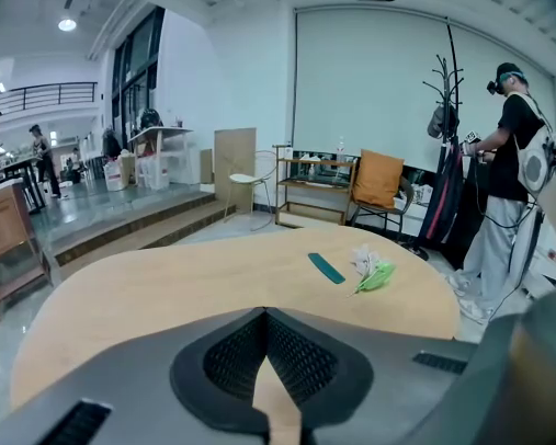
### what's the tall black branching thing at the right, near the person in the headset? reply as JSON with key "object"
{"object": "coat stand"}

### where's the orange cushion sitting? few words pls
on the chair by the wall

### Given 60 centimetres, is the teal strip located at (x=327, y=267) nearer the camera than that?
yes

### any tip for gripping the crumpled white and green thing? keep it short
grip gently, it looks soft and flimsy

### What's the camera's distance to the table located at (x=157, y=297)? Spell it out.
twenty-four centimetres

### How much is the distance from point (x=332, y=174) to the teal strip located at (x=327, y=267)? Spell it out.
one hundred sixty-five centimetres

